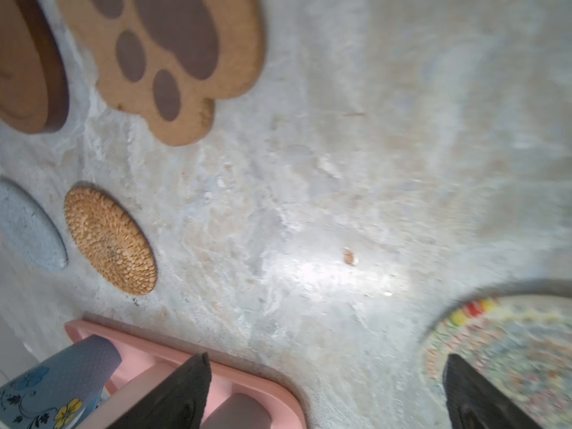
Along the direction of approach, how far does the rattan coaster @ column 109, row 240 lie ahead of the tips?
13.5 centimetres.
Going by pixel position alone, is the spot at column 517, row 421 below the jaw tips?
Yes.
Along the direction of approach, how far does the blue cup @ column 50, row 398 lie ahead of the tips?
10.6 centimetres.
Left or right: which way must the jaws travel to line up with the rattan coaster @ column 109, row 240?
Left.
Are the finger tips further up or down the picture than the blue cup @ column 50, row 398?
Up.
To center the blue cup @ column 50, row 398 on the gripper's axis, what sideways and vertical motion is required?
30.6 centimetres left, 19.4 centimetres down.
